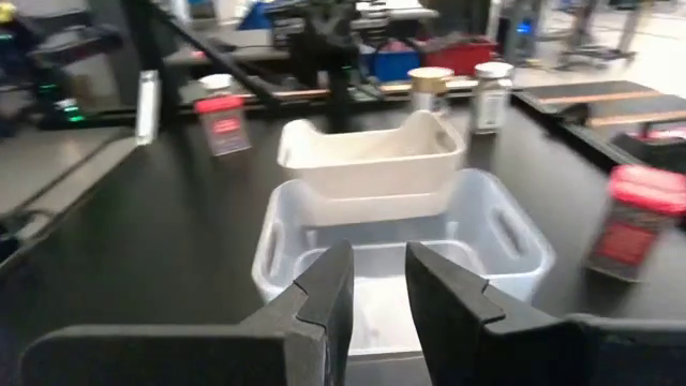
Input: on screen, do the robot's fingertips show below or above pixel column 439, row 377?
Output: above
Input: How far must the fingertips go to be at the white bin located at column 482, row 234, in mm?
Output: 240
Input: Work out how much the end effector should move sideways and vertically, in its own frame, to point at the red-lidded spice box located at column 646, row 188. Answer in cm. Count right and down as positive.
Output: (+23.1, +3.6)
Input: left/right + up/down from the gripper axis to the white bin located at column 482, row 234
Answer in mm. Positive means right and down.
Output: (+114, +91)
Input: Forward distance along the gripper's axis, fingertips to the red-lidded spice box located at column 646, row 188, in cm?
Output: 16.5
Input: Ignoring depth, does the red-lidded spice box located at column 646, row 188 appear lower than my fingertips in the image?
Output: no
